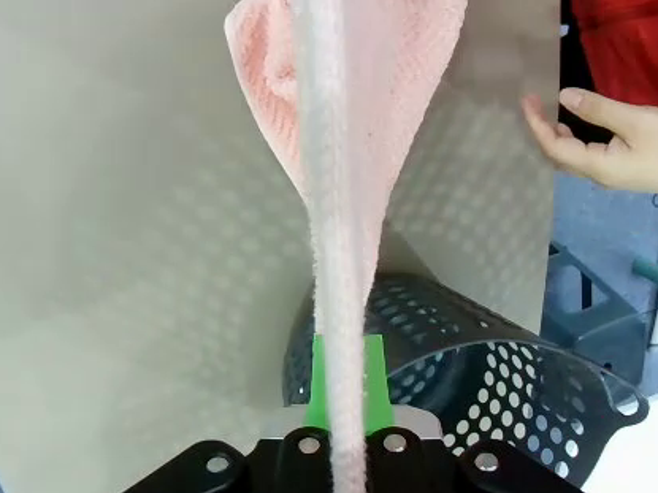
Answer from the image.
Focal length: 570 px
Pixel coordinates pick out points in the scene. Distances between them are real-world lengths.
range point (42, 492) to point (509, 275):
546mm
viewer distance to point (95, 462):
525mm
distance between point (87, 387) and point (655, 227):
1859mm
farther of point (627, 454) and point (87, 387):
point (627, 454)
depth reading for point (398, 306):
431mm
point (42, 492) depth (from camera):
523mm
